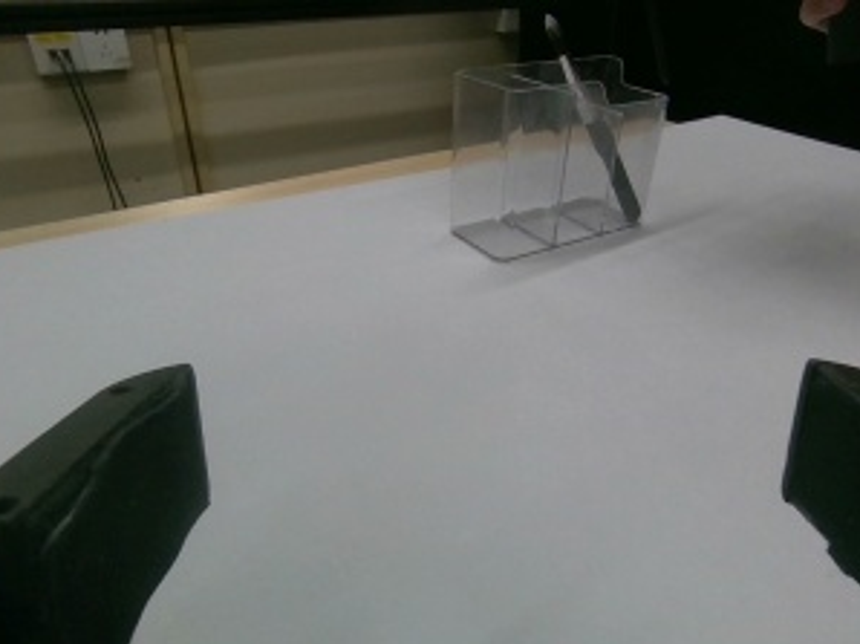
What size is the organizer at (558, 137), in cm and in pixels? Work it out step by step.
Real size: about 12.9 cm
Opposite edges: (454, 157), (653, 157)
Apparent size = 653 - 454 = 199 px
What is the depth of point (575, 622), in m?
0.184
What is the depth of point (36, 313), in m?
0.322
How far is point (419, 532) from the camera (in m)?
0.210
